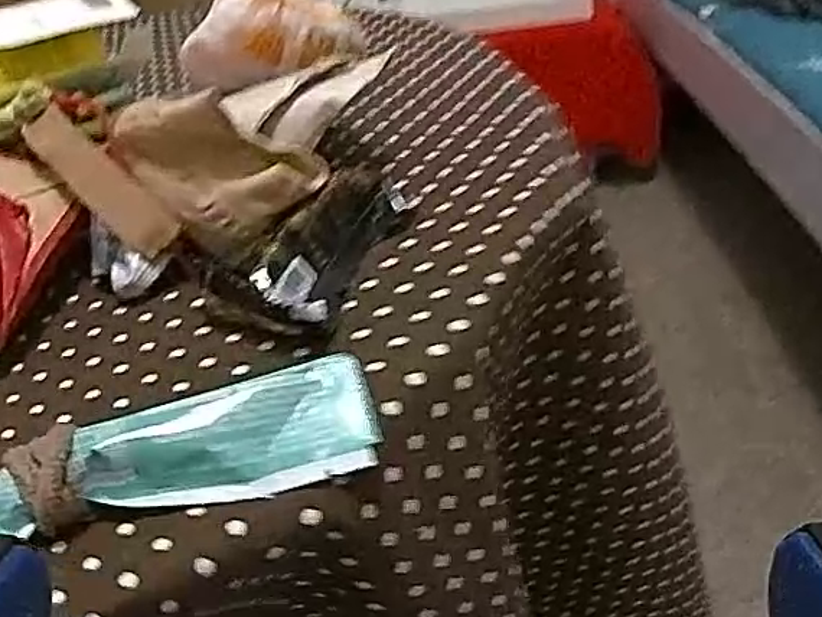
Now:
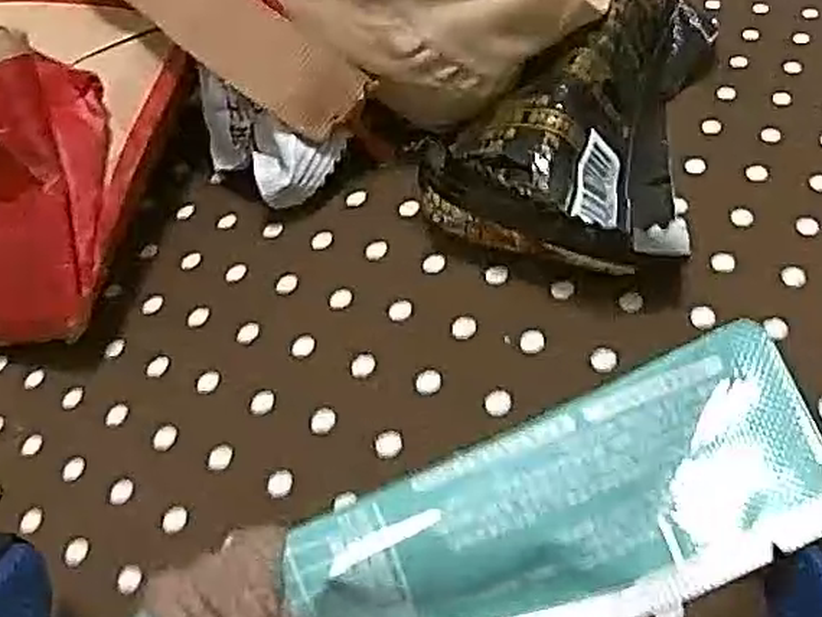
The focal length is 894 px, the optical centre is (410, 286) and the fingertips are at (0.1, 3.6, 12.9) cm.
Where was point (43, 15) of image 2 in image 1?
[1, 166]
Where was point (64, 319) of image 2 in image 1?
out of view
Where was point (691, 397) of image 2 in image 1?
[300, 389]
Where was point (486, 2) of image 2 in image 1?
[248, 180]
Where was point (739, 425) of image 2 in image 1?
[324, 406]
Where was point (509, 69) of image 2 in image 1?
[259, 221]
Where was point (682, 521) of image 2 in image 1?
[282, 449]
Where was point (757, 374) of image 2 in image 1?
[342, 382]
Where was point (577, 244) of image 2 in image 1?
[269, 315]
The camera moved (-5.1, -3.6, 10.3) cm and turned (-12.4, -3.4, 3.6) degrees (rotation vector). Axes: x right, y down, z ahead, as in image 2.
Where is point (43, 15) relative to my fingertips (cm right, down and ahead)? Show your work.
In image 1: (1, 166)
Lens distortion: too large to triangulate
Depth ≈ 17.6 cm
Right of the camera ≈ -8.0 cm
Down from the camera ≈ -5.9 cm
From the fingertips = (right, down, depth) - fingertips = (-8.0, -5.9, 17.6) - (0.1, 3.6, 12.9) = (-8.1, -9.5, 4.7) cm
Is that point where the fingertips would close? no
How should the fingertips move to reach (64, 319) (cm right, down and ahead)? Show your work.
In image 1: out of view, so can't triangulate
Depth ≈ 15.0 cm
Right of the camera ≈ -6.1 cm
Down from the camera ≈ 0.6 cm
From the fingertips = (right, down, depth) - fingertips = (-6.1, 0.6, 15.0) - (0.1, 3.6, 12.9) = (-6.2, -3.0, 2.1) cm
Is that point where the fingertips would close? no
